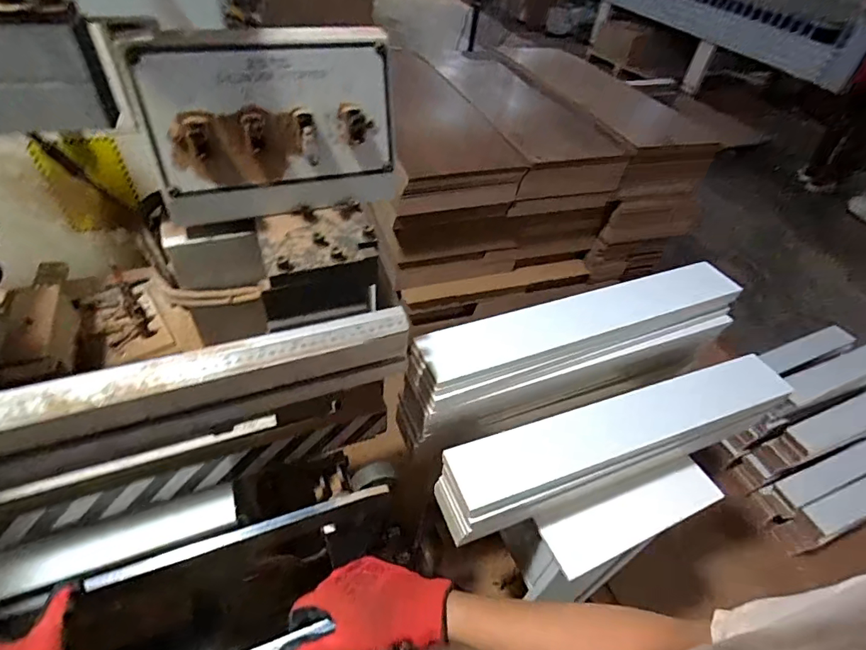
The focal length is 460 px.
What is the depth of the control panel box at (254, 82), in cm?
43.1
